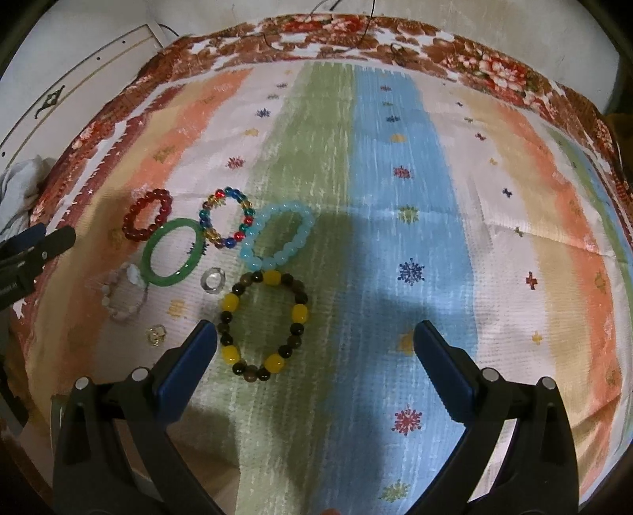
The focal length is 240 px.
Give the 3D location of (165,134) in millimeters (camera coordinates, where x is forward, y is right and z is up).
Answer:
(314, -254, 205)

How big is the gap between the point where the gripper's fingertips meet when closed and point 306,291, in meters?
0.059

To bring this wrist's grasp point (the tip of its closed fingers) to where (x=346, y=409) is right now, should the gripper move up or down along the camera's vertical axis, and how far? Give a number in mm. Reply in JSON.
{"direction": "down", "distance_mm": 68}

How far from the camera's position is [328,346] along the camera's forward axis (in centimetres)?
16.6

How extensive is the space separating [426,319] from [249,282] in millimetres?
142

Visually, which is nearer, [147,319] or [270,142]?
[147,319]

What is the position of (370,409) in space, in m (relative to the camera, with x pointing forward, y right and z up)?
(0.141, 0.037, -0.105)

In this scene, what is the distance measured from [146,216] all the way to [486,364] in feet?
1.220

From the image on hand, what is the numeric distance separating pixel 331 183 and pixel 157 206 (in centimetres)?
20.3

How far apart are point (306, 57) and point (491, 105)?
440mm

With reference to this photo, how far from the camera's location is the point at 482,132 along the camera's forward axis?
0.948 ft

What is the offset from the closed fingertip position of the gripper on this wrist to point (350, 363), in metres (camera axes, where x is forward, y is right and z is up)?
(0.030, 0.023, -0.039)

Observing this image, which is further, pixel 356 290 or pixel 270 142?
pixel 270 142

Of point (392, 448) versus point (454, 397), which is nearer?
point (454, 397)

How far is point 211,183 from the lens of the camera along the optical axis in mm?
248

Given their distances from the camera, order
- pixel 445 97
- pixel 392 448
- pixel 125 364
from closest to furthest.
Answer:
pixel 392 448 → pixel 125 364 → pixel 445 97

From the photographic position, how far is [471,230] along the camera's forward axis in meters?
0.205

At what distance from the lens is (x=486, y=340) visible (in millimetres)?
156

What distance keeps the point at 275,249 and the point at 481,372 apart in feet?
0.575

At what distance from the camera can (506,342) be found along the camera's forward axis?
153 mm

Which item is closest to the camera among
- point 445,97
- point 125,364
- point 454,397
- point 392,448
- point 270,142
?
point 454,397

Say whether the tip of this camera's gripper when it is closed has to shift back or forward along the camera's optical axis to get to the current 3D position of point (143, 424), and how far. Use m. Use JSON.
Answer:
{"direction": "back", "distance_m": 0.087}

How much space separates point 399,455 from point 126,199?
405 mm

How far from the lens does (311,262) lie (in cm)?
19.9

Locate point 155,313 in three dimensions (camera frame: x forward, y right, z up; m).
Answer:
(0.178, -0.143, -0.051)

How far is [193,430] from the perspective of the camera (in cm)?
13.4

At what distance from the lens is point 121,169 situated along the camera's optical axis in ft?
0.939
